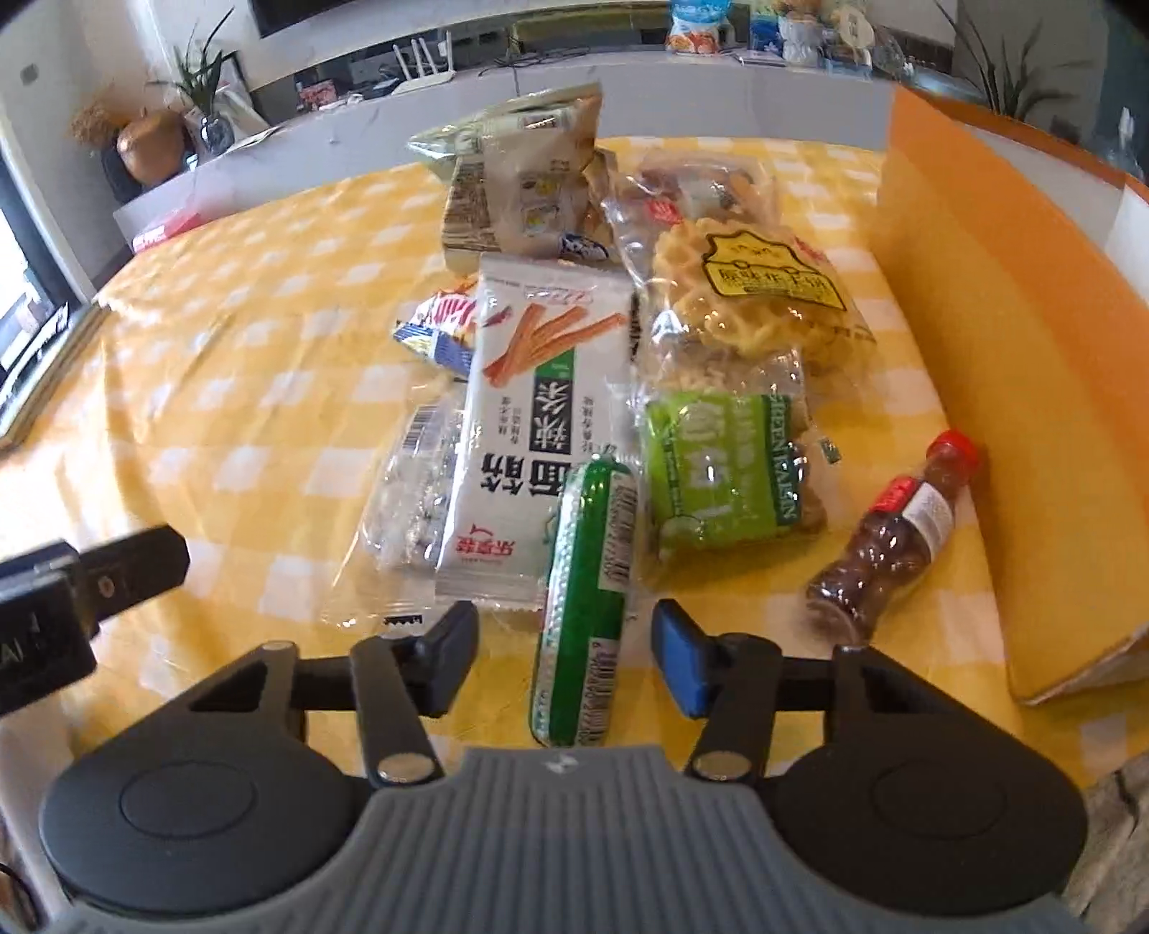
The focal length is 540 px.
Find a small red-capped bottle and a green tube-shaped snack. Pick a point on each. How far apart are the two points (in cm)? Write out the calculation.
Small red-capped bottle: at (898, 532), depth ≈ 13.7 cm
Green tube-shaped snack: at (586, 575), depth ≈ 13.6 cm
Offset in the image plane ≈ 9.3 cm
Depth offset = 13.7 - 13.6 = 0.1 cm
Straight-line distance = √(offset in the image plane² + depth offset²) = √(9.3² + 0.1²) = 9.3 cm
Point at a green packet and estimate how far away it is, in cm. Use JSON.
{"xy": [719, 460], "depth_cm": 15.3}
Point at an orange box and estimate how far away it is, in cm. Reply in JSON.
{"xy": [1006, 324], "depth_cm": 13.8}
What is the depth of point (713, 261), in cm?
18.1
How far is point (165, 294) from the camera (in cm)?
39.3
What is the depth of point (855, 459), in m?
0.186
